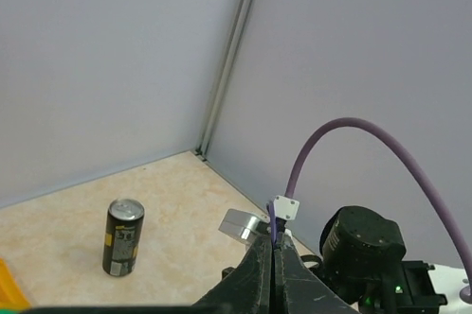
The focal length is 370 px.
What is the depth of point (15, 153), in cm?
66.6
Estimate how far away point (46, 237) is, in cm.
68.0
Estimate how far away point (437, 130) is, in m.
0.71
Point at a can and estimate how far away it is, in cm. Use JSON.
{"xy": [125, 212], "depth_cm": 59.6}
